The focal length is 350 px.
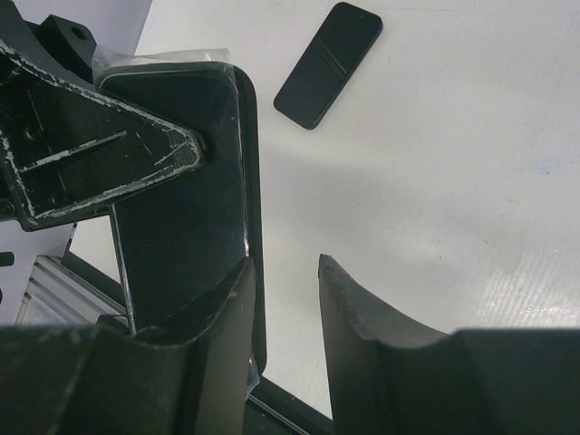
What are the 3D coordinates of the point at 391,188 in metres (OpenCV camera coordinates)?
(0.103, -0.035, 0.365)

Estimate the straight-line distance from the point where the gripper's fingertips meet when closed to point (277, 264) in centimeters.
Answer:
26.6

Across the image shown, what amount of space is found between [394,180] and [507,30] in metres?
0.174

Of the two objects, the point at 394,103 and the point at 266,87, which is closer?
the point at 394,103

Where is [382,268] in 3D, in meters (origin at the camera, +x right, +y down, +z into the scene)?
(0.094, 0.047, 0.360)

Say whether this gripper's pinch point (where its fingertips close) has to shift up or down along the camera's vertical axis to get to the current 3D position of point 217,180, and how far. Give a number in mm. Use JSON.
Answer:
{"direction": "up", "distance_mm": 34}

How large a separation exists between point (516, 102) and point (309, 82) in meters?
0.214

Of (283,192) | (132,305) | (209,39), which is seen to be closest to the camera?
(132,305)

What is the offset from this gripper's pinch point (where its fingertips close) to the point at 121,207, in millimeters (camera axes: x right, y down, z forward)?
(-74, -24, 7)

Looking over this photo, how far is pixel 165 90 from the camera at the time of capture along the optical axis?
5.27 inches

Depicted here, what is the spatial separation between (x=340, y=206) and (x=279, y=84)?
0.578 feet

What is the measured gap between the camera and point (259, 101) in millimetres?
451

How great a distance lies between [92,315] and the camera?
1.776 feet

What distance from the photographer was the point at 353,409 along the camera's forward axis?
6.6cm

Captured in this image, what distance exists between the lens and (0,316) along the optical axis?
628mm

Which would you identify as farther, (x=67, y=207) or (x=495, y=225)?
(x=495, y=225)

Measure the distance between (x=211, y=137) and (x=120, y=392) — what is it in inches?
4.47

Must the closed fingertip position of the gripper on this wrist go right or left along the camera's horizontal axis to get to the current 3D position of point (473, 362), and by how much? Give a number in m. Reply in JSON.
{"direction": "right", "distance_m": 0.018}

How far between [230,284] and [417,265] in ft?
0.910

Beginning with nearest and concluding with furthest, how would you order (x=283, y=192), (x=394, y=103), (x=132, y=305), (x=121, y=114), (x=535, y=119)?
(x=121, y=114) → (x=132, y=305) → (x=535, y=119) → (x=394, y=103) → (x=283, y=192)

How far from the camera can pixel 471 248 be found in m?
0.327

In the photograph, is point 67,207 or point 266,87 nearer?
point 67,207

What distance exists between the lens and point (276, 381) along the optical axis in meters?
0.398

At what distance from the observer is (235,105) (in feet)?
0.427

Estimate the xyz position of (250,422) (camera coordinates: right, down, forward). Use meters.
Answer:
(-0.047, 0.231, 0.405)

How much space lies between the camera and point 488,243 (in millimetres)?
321

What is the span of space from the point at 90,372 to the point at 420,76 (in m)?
0.402
